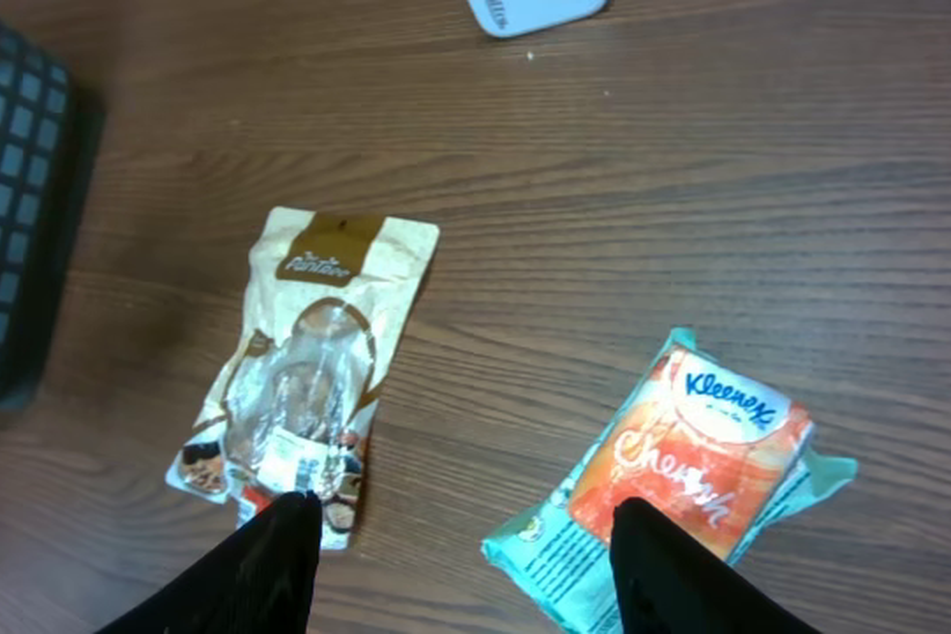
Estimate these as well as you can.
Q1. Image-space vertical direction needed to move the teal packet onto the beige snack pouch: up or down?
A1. Up

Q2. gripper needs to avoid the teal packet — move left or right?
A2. Left

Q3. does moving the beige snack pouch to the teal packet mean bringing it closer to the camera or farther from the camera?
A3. Closer

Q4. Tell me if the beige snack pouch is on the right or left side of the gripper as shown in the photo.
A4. Left

